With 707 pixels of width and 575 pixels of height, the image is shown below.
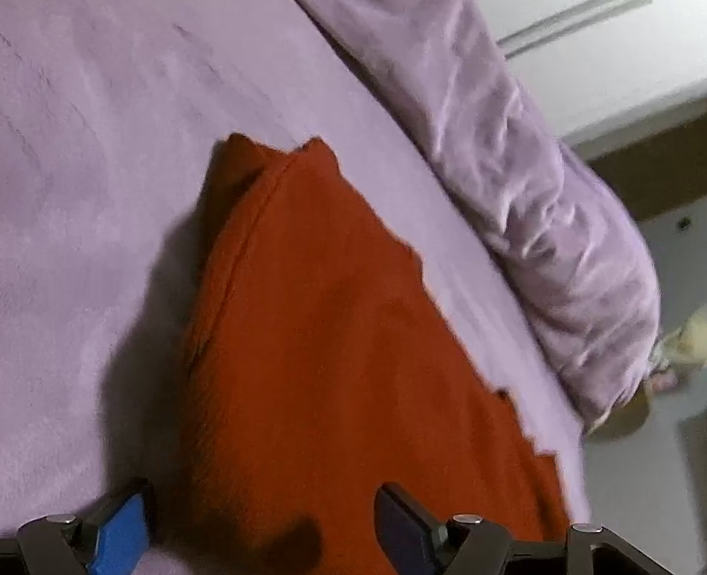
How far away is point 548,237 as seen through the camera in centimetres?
72.5

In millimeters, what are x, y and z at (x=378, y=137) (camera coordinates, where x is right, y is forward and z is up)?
(27, 511, 143)

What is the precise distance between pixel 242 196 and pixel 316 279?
4.7cm

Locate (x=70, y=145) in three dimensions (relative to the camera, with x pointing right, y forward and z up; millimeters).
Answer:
(-98, 172, 54)

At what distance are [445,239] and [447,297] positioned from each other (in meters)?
0.10

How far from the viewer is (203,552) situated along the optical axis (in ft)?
0.49

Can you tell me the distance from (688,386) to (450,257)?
2235 millimetres

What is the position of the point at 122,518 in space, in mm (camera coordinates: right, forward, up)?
(-49, 102, -49)

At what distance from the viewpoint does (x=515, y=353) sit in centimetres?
65.6

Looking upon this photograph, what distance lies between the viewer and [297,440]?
0.17 m

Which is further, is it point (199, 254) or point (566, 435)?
point (566, 435)

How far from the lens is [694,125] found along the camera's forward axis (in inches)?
133.21

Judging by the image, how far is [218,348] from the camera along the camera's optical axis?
163 mm

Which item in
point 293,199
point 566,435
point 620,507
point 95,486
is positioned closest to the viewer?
point 95,486

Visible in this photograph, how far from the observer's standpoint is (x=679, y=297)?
2.55 metres

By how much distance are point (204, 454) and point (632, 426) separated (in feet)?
8.27

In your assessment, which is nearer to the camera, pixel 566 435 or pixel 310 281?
pixel 310 281

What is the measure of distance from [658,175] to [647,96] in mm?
1525

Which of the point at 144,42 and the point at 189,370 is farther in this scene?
the point at 144,42

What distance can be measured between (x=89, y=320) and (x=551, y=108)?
2.29 meters

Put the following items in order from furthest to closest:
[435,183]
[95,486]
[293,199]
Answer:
[435,183]
[293,199]
[95,486]

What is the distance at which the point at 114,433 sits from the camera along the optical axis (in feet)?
0.47

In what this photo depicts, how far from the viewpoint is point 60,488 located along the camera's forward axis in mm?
120
